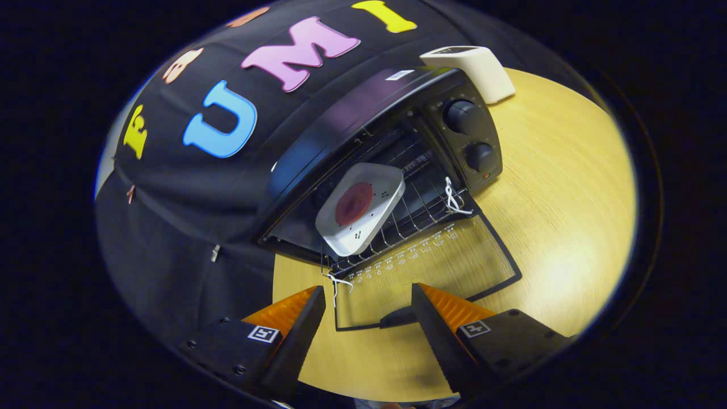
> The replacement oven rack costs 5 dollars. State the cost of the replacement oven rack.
The replacement oven rack costs 5 dollars.
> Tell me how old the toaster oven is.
I can't tell the toaster oven's age from the photo.
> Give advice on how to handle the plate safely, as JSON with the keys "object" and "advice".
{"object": "plate", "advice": "Grip it firmly by the rim, keep it level, and move it slowly so that it doesn't hit anything around it."}
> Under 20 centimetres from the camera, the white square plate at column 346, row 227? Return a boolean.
False
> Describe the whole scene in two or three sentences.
A black toaster oven with its door open sits on a round, light wooden table, and a white plate with a dark red round thing on it rests on the oven's rack. Behind it, a black cloth is decorated with colourful letters. Two gripper fingers with orange parts and black-and-white markers reach in from the bottom of the view.
